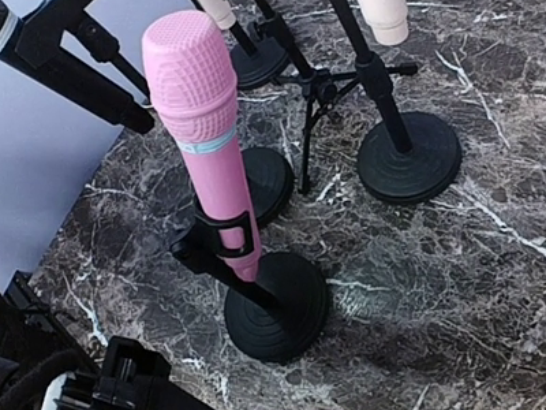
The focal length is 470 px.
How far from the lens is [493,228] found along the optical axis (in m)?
0.392

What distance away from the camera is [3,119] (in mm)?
645

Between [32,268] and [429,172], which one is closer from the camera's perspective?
[429,172]

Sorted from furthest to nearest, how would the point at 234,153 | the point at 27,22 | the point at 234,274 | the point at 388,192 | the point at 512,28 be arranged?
the point at 512,28 → the point at 388,192 → the point at 234,274 → the point at 27,22 → the point at 234,153

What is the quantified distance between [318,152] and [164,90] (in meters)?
0.335

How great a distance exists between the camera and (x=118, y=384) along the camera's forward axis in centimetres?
12.8

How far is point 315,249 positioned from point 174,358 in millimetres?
198

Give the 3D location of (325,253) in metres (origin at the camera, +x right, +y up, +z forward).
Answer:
(0.053, -0.048, 0.464)

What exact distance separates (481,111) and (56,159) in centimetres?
65.1

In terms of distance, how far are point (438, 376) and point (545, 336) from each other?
3.78 inches

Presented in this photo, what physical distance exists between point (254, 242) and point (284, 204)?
183 millimetres

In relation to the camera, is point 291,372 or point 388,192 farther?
point 388,192

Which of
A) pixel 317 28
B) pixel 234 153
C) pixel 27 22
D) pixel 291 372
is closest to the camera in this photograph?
pixel 234 153

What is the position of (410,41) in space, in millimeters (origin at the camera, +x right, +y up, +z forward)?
(170, 209, 552)

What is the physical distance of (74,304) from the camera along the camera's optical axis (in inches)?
24.15

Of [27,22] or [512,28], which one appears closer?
[27,22]

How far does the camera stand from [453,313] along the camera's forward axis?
374 mm

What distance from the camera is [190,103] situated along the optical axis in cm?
21.7

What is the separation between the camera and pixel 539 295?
344 millimetres

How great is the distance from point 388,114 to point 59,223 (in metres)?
0.616

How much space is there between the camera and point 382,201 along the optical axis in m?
0.461

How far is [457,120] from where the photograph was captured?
46.4 centimetres

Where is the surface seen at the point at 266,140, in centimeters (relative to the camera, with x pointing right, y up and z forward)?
(-0.8, 8.1, 58.1)
